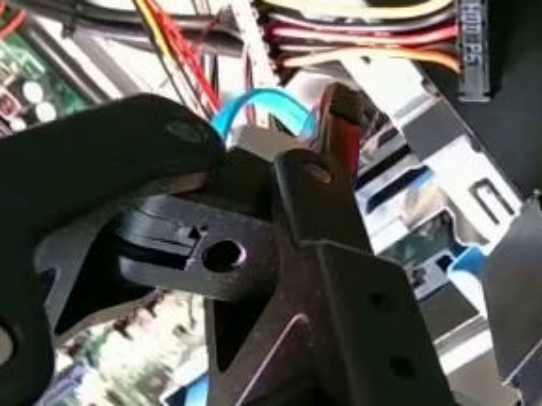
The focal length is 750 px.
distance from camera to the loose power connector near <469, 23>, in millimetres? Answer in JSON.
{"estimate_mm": 128}
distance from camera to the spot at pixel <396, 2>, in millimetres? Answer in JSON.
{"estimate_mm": 143}
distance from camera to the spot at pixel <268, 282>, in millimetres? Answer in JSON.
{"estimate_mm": 115}
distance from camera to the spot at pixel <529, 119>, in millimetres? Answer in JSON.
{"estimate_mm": 147}
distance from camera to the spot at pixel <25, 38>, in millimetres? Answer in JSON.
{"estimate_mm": 336}
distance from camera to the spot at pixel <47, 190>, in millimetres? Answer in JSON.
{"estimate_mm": 90}
